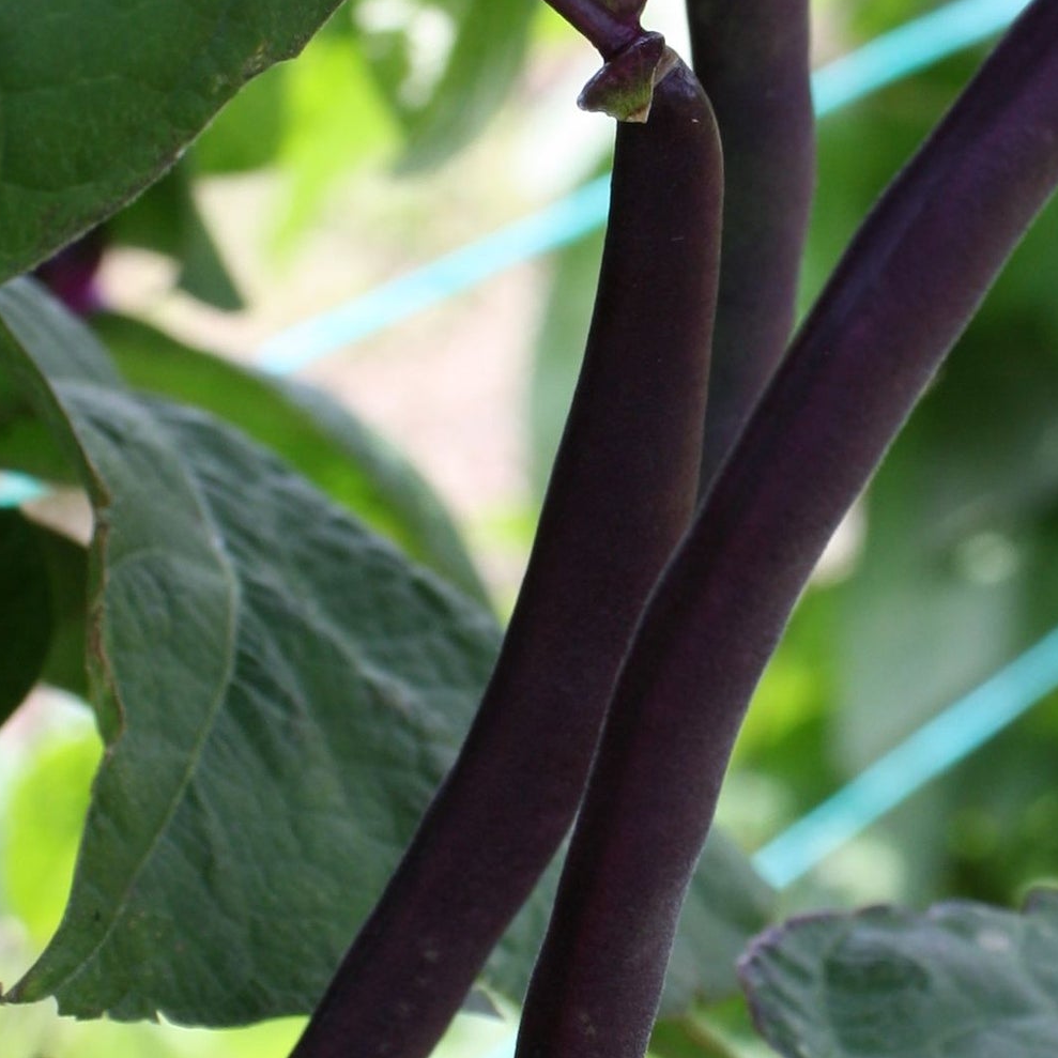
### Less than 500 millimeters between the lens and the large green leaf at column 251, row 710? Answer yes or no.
yes

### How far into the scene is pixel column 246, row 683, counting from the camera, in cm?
It's 38.7 centimeters away.

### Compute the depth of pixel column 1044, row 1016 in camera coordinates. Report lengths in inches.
Estimated at 16.8 inches.

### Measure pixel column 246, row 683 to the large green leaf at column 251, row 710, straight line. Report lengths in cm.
I get 0.3 centimeters.

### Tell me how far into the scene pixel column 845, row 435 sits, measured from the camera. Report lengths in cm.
Roughly 30.5 centimeters.

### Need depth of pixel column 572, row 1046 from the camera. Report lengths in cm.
Its depth is about 32.3 centimeters.

